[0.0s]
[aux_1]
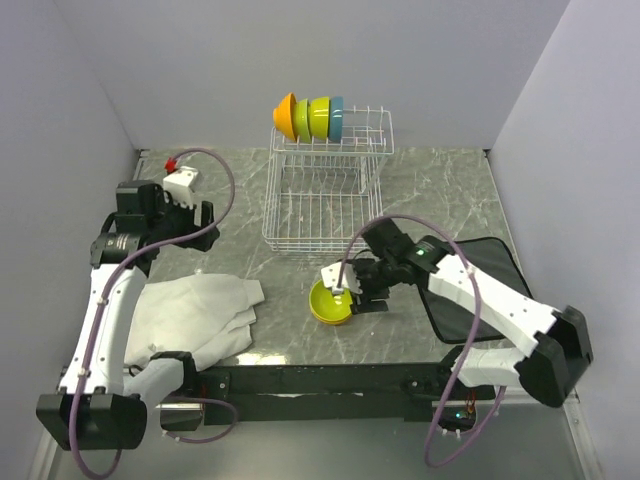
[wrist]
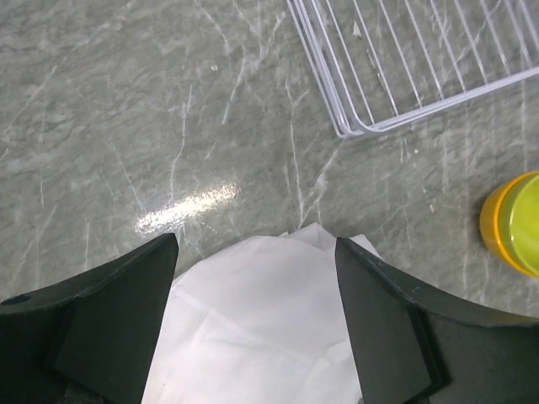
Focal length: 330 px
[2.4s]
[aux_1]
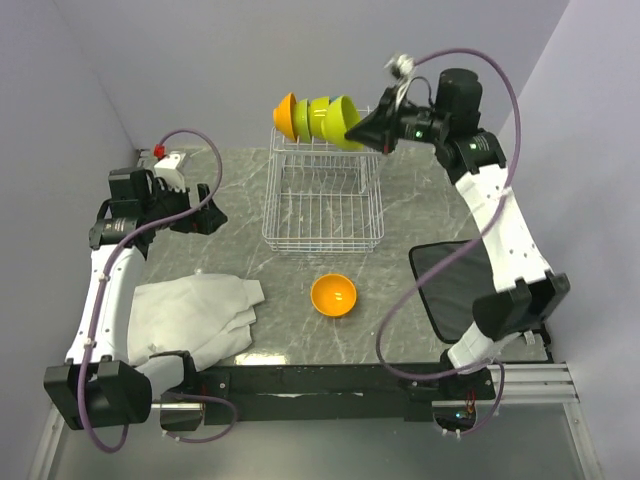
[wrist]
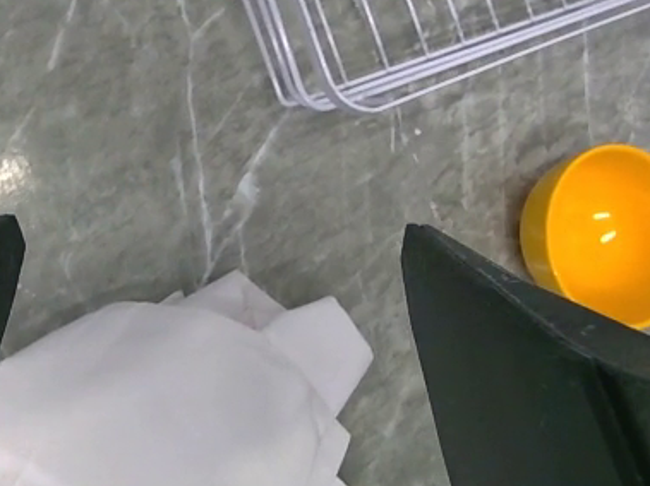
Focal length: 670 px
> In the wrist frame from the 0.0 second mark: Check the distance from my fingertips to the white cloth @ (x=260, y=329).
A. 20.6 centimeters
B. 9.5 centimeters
A.
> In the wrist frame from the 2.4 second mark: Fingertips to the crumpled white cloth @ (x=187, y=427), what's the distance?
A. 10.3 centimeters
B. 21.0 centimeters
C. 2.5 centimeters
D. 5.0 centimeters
B.
